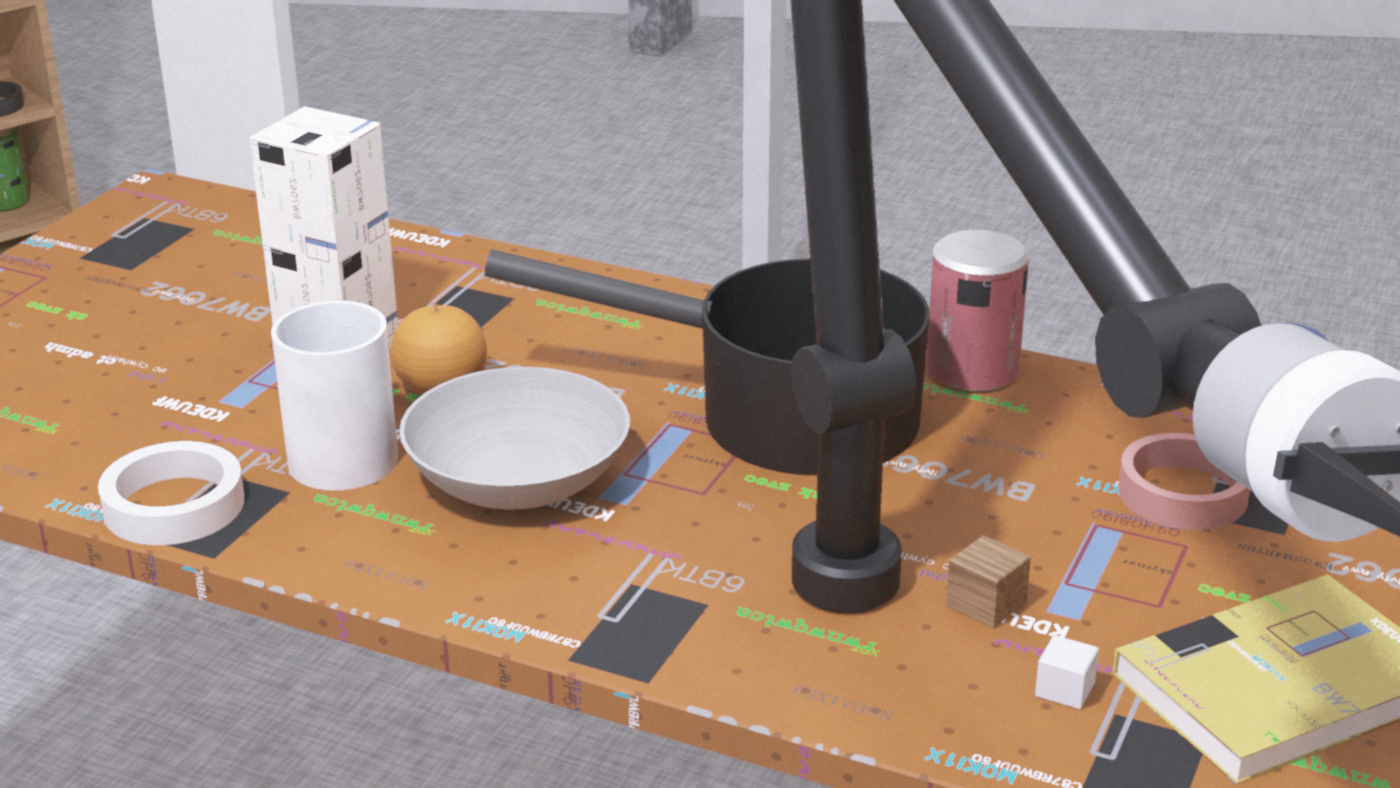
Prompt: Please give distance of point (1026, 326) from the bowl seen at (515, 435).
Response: 6.1 feet.

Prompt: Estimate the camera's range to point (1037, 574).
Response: 4.6 feet.

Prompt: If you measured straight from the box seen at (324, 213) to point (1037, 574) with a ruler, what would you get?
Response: 2.0 feet.

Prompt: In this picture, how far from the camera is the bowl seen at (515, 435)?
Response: 5.0 feet.

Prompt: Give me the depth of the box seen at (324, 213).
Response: 5.1 feet.

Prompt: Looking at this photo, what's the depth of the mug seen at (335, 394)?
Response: 4.7 feet.

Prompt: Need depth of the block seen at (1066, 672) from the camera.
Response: 4.1 feet.

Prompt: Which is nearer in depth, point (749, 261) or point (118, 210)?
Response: Point (118, 210).

